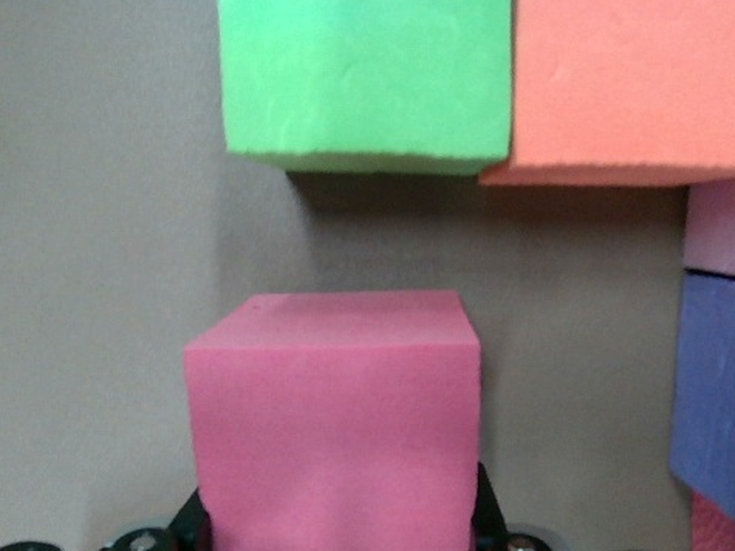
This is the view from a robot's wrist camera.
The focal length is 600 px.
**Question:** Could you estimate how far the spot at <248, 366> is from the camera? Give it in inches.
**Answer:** 4.6 inches

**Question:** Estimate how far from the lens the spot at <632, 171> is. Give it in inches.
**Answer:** 5.2 inches

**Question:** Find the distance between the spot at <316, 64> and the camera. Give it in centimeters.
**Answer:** 12.0 centimeters

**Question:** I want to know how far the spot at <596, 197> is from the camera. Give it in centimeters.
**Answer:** 18.0 centimeters

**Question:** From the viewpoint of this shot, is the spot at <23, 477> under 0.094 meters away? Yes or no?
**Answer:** no

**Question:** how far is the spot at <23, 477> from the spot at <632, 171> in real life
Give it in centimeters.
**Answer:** 20.2 centimeters

